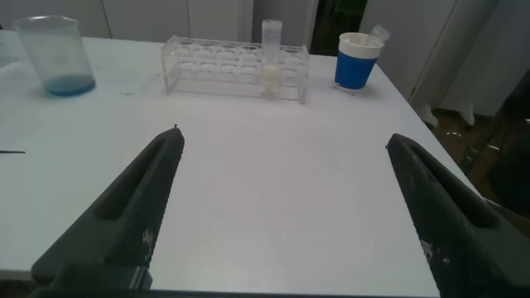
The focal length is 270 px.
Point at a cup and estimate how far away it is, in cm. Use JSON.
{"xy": [48, 33], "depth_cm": 36.9}
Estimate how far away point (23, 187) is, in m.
0.283
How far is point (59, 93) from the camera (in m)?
0.425
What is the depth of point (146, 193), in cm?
8.4
